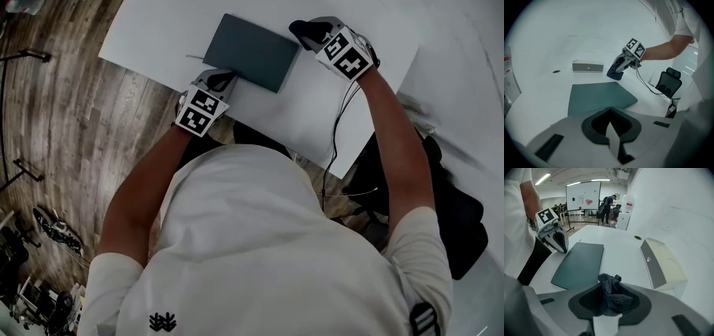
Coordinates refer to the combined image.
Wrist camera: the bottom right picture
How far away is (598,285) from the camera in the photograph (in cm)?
8.7

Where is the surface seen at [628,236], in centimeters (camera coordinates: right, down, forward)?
(15.5, -12.3, 42.9)

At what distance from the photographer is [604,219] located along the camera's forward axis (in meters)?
3.10

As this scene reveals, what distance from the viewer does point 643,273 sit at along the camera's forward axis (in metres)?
0.20

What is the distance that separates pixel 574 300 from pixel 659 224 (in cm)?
55.8

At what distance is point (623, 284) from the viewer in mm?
86

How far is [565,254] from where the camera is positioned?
218mm

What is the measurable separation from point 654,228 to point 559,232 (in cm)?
61.8

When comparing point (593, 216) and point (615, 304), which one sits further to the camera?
point (593, 216)

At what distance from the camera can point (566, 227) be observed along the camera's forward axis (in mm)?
2313

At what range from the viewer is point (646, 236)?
0.48 metres

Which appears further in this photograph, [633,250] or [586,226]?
[586,226]

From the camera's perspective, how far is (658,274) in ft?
0.45

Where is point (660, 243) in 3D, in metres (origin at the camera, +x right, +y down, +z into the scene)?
(0.291, -0.053, 0.257)

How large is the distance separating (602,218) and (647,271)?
3.32 meters

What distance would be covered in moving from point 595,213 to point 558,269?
15.593ft

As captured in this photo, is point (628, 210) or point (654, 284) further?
point (628, 210)
